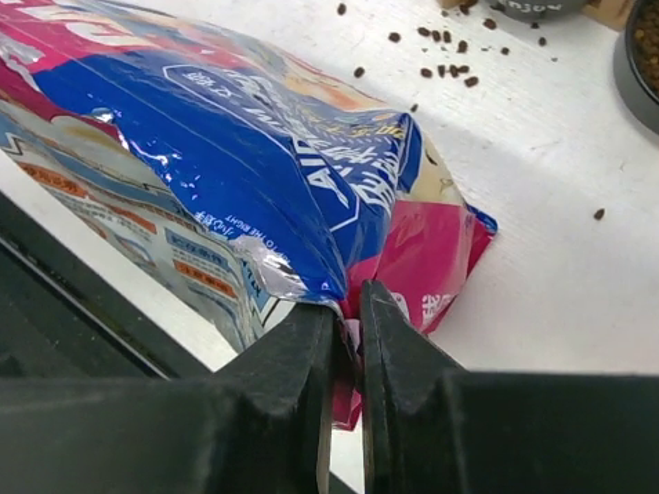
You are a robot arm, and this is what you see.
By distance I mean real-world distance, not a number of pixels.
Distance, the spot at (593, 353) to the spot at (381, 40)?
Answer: Approximately 0.293 m
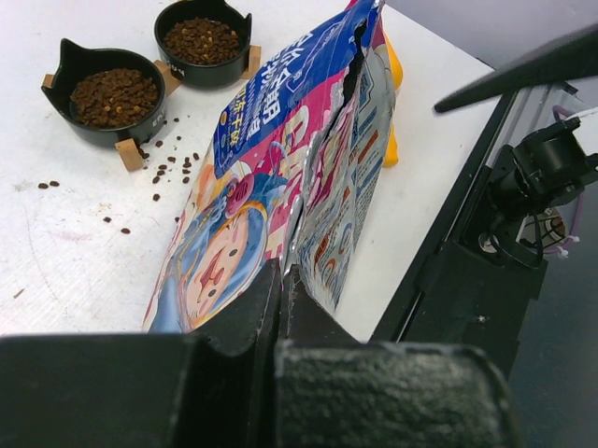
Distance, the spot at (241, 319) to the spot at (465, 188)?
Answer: Approximately 0.526 m
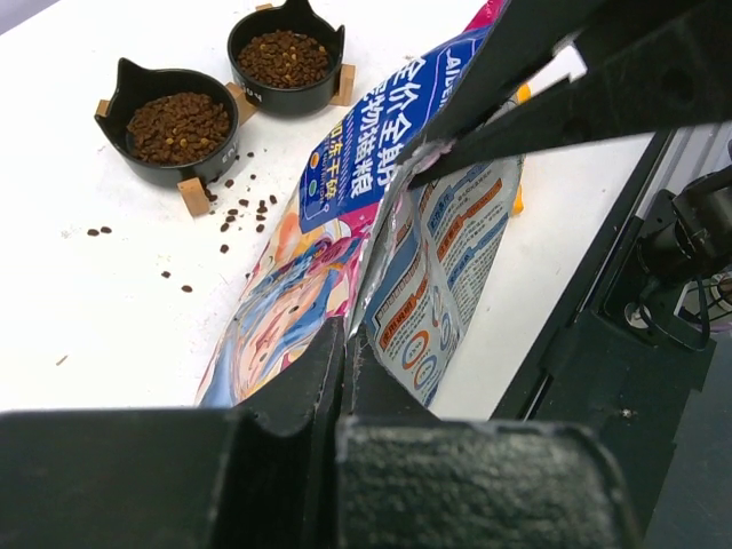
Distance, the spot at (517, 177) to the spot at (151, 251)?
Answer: Approximately 0.351 m
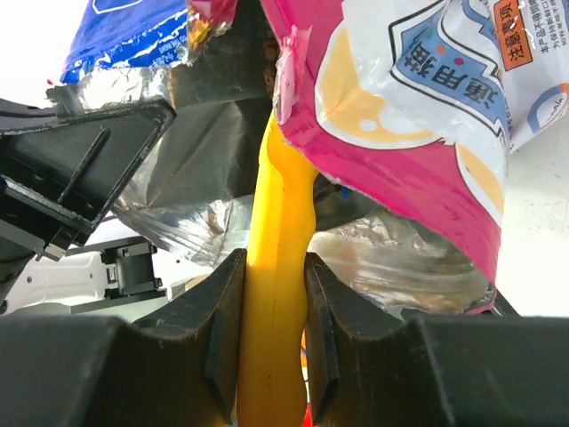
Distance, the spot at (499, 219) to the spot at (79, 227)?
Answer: Approximately 0.209 m
